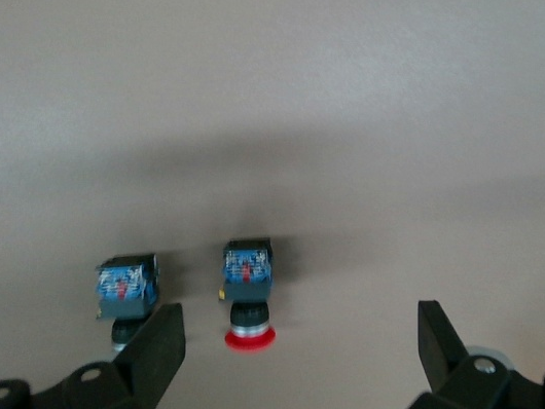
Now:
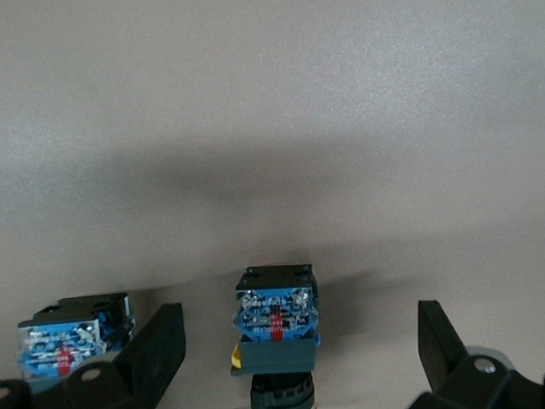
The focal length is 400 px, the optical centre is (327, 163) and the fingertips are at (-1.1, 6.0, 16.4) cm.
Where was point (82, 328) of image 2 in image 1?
[132, 270]
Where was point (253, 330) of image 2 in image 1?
[232, 276]
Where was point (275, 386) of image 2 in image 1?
[244, 308]
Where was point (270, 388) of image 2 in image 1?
[242, 309]
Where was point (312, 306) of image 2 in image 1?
[267, 262]
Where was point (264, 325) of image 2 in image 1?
[239, 273]
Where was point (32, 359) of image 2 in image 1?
[102, 289]
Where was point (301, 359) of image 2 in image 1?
[260, 294]
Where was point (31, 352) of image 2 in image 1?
[102, 285]
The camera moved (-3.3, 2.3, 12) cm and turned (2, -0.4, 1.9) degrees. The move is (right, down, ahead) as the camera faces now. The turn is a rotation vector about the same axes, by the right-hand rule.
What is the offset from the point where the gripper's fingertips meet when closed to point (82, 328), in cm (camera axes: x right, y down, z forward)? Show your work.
Match in image 1: (132, 270)
Lens distortion: small
Without the rotation = (132, 270) rotated by (-2, 0.4, -1.9) degrees = (137, 291)
Parallax in x = 137 − 82 = 55 px
Pixels from centre = 137 − 327 = -190 px
Depth = (focal length × move right − pixels from centre × move ahead) / parallax = (400 × (-3.3) − (-190) × 12) / 55 = (-1320 − (-2280)) / 55 = 960 / 55 = 17.5 cm
Right of the camera ≈ -10.9 cm
Down from the camera ≈ 7.3 cm
From the fingertips = (right, down, depth) − fingertips = (-10.9, 7.3, 17.5) − (-1.1, 6.0, 16.4) = (-9.8, 1.3, 1.1) cm
Would the fingertips close on that exact spot? no
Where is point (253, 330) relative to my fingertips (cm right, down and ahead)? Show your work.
Match in image 1: (232, 276)
Lens distortion: small
Without the rotation = (232, 276) rotated by (-2, 0.4, -1.9) degrees = (238, 294)
Parallax in y = 294 − 330 = -36 px
Pixels from centre = 294 − 163 = 131 px
Depth = (focal length × move down − pixels from centre × move ahead) / parallax = (400 × 2.3 − 131 × 12) / (-36) = (920 − 1572) / (-36) = -652 / (-36) = 18.1 cm
Right of the camera = (x − centre x) × depth / focal length = (253 − 327) × 18.1 / 400 = -3.3 cm
Down from the camera = (y − centre y) × depth / focal length = (330 − 163) × 18.1 / 400 = 7.6 cm
From the fingertips = (right, down, depth) − fingertips = (-3.3, 7.6, 18.1) − (-1.1, 6.0, 16.4) = (-2.2, 1.6, 1.7) cm
Would the fingertips close on that exact spot? no
